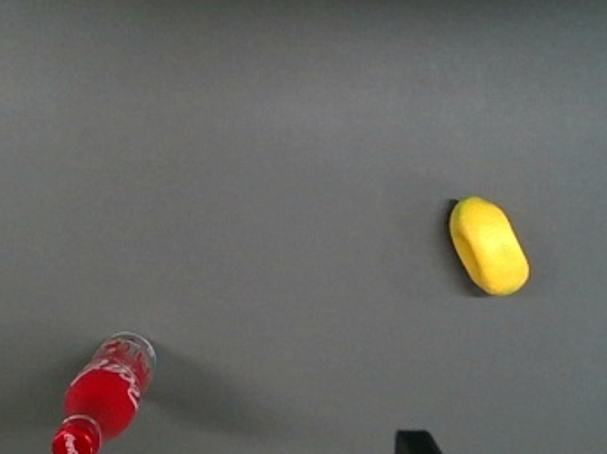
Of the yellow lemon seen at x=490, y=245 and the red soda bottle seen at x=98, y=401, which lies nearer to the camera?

red soda bottle

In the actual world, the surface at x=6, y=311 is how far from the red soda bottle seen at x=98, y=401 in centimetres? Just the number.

18.0

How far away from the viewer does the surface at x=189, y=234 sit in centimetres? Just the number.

59.4

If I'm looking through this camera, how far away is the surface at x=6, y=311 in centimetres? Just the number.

58.7

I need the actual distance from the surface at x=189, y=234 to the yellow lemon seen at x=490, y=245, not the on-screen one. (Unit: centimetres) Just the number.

25.0

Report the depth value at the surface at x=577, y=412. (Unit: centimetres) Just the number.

63.8

